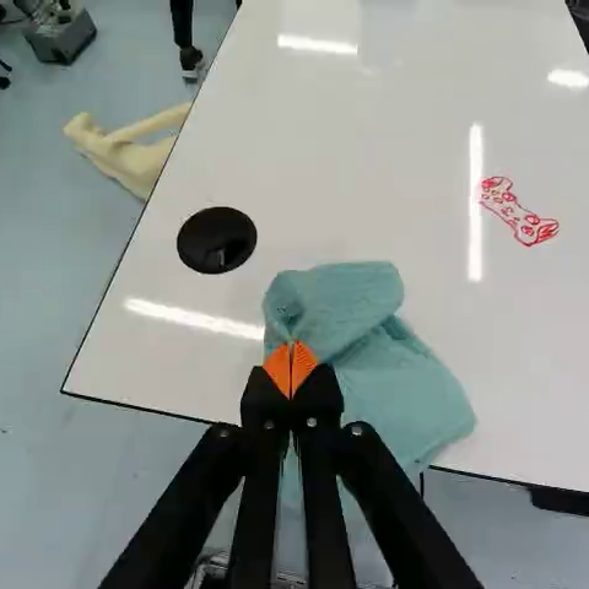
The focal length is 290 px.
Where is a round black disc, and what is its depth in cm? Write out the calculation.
Location: (216, 241)
Endpoints: (177, 240), (257, 240)
Size in pixels = 257 - 177 = 80 px
Real size ~ 8.9 cm
Distance from the camera = focal length * real size / size in pixels = 290 * 8.9 / 80 = 32.3 cm
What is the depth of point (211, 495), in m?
0.111
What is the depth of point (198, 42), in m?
1.711
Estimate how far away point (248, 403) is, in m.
0.127
